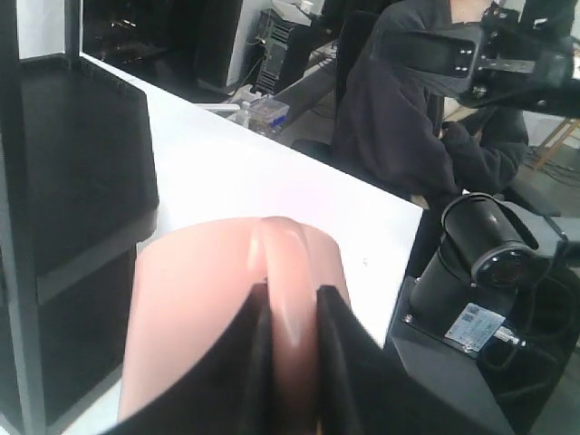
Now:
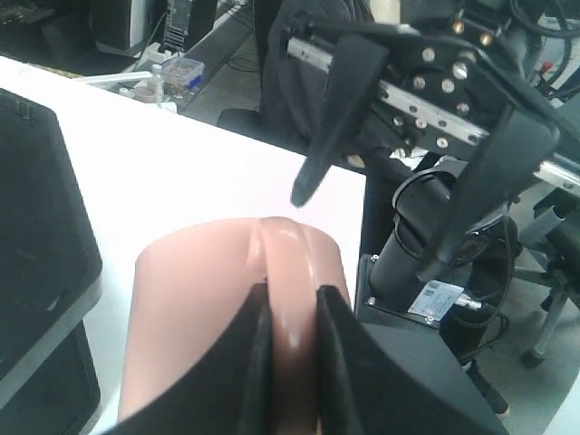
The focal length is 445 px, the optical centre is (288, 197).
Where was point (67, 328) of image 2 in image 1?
[122, 247]
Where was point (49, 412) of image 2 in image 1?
[93, 345]
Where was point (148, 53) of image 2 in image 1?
[240, 92]
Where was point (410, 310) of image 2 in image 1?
[447, 334]
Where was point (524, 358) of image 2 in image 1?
out of view
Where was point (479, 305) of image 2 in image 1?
[523, 344]
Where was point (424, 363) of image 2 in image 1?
[454, 388]
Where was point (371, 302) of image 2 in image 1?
[407, 319]
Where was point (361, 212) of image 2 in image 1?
[413, 240]
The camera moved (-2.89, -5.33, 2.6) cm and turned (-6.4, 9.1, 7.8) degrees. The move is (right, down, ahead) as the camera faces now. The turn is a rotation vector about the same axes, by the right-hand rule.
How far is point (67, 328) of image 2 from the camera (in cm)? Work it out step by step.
Same point in image 1: (122, 247)
Lens distortion: small
Without the rotation = (122, 247) rotated by (6.4, -9.1, -7.8) degrees = (44, 227)
Parallax in y = 227 − 328 = -101 px
Pixels from centre = 227 − 197 = 30 px
Depth = (focal length × move down − pixels from centre × move ahead) / parallax = (445 × (-5.33) − 30 × 2.6) / (-101) = (-2371.85 − 78) / (-101) = -2449.85 / (-101) = 24.3 cm
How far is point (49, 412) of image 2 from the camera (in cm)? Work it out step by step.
Same point in image 1: (93, 345)
Lens distortion: small
Without the rotation = (93, 345) rotated by (6.4, -9.1, -7.8) degrees = (31, 332)
Parallax in y = 332 − 412 = -80 px
Pixels from centre = 332 − 197 = 135 px
Depth = (focal length × move down − pixels from centre × move ahead) / parallax = (445 × (-5.33) − 135 × 2.6) / (-80) = (-2371.85 − 351) / (-80) = -2722.85 / (-80) = 34.0 cm
